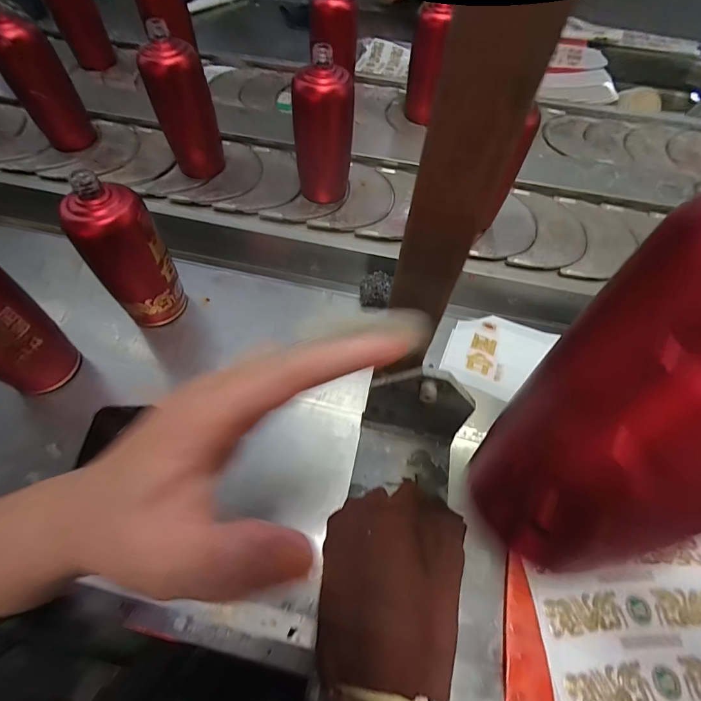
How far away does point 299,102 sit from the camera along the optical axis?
491 mm

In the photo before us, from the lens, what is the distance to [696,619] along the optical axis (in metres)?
0.330

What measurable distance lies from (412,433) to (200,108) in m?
0.548

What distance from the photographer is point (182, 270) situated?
0.496 metres

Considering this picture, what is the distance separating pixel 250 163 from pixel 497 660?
0.737 metres

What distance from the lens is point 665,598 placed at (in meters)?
0.337

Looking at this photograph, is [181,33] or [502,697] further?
[181,33]

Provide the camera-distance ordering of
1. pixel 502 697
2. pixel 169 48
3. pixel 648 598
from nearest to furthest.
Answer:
pixel 502 697 < pixel 648 598 < pixel 169 48

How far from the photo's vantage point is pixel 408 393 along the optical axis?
0.337 meters

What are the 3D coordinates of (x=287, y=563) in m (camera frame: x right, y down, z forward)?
(-0.018, 0.061, 0.104)

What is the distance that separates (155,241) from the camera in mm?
409

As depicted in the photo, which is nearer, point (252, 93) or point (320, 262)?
point (320, 262)

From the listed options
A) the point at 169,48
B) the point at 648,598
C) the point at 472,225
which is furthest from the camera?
the point at 169,48

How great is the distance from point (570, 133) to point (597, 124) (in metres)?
0.066

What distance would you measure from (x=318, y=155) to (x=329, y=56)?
0.375 feet

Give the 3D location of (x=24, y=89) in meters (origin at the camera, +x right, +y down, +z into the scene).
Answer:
(-0.477, -0.380, 0.534)

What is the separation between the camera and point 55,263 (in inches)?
21.04

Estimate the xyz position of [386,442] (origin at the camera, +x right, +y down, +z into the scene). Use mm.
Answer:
(40, 101, 400)

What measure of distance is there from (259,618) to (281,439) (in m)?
0.164

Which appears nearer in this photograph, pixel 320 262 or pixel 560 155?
pixel 320 262

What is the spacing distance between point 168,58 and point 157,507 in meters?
0.599

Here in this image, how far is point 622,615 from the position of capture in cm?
32.7

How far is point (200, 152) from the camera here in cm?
57.5
